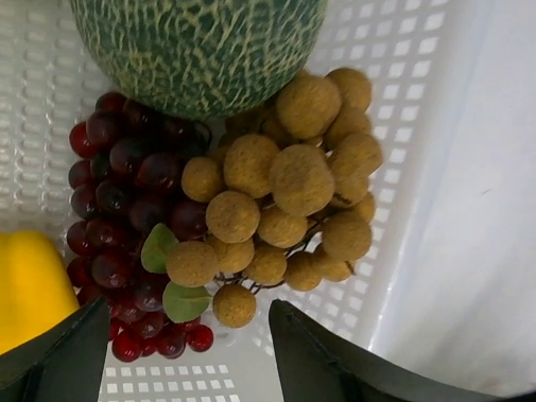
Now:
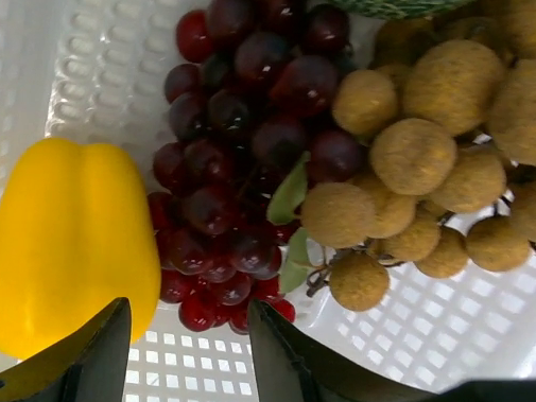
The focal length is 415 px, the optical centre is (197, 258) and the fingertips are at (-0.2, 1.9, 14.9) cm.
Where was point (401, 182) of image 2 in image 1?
[225, 237]
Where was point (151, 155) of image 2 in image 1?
[66, 232]
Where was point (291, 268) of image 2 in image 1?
[183, 303]
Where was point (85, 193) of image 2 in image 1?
[14, 272]
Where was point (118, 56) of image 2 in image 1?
[30, 161]
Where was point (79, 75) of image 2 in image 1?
[3, 179]
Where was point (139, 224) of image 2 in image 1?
[60, 288]
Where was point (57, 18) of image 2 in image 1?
out of view
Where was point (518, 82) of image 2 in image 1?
[272, 168]
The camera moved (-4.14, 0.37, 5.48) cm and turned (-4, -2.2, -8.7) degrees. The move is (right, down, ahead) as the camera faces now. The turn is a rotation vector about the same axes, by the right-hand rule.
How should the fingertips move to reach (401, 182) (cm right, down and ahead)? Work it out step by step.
Same point in image 1: (225, 237)
Lens distortion: small
With the camera's turn undone = (225, 237) rotated by (4, 2.2, 8.7) degrees = (246, 214)
Shift in x = 246 − 401 = -155 px
Pixels from centre = 246 − 197 = 49 px
Depth = (focal length × move right − pixels from centre × move ahead) / shift = (415 × (-4.14) − 49 × 5.48) / (-155) = (-1718.1 − 268.52) / (-155) = -1986.62 / (-155) = 12.8 cm
Right of the camera = (x − centre x) × depth / focal length = (401 − 197) × 12.8 / 415 = 6.3 cm
Down from the camera = (y − centre y) × depth / focal length = (182 − 258) × 12.8 / 415 = -2.3 cm
Offset = (right, down, depth) − fingertips = (6.3, -2.3, 12.8) − (-0.2, 1.9, 14.9) = (6.5, -4.2, -2.1) cm
Between the fingers? no
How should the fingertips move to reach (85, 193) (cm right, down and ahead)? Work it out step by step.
Same point in image 1: (14, 272)
Lens distortion: small
With the camera's turn undone = (14, 272) rotated by (4, 2.2, 8.7) degrees = (34, 217)
Shift in x = 34 − 85 = -51 px
Pixels from centre = 34 − 197 = -163 px
Depth = (focal length × move right − pixels from centre × move ahead) / shift = (415 × (-4.14) − (-163) × 5.48) / (-51) = (-1718.1 − (-893.24)) / (-51) = -824.86 / (-51) = 16.2 cm
Right of the camera = (x − centre x) × depth / focal length = (85 − 197) × 16.2 / 415 = -4.4 cm
Down from the camera = (y − centre y) × depth / focal length = (193 − 258) × 16.2 / 415 = -2.5 cm
Offset = (right, down, depth) − fingertips = (-4.4, -2.5, 16.2) − (-0.2, 1.9, 14.9) = (-4.2, -4.4, 1.3) cm
Between the fingers? no
